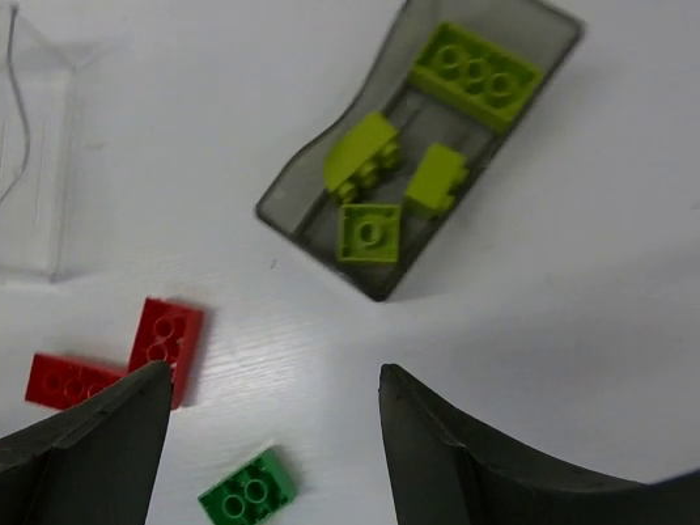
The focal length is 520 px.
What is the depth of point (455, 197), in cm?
27.1
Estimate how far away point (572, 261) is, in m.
0.286
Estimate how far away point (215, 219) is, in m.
0.327
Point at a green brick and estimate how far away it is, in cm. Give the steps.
Location: (466, 71)
Opposite edges: (424, 48), (524, 104)
Size in the image = √((524 - 424)² + (104 - 48)²) = 115 px
Physical size ≈ 6.4 cm
Depth = focal length × physical size / size in the image = 520 × 6.4 / 115 = 28.9 cm
